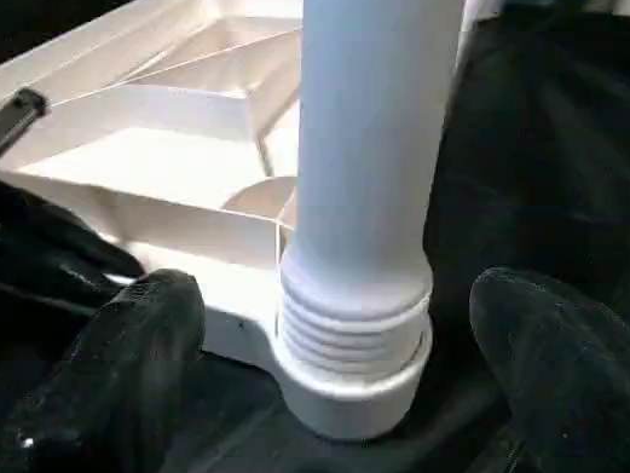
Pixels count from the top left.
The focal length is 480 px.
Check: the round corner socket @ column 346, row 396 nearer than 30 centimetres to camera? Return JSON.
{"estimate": true}
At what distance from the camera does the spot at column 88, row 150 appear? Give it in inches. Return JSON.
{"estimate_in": 13.2}
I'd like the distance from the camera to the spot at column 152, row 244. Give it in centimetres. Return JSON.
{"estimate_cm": 25.5}
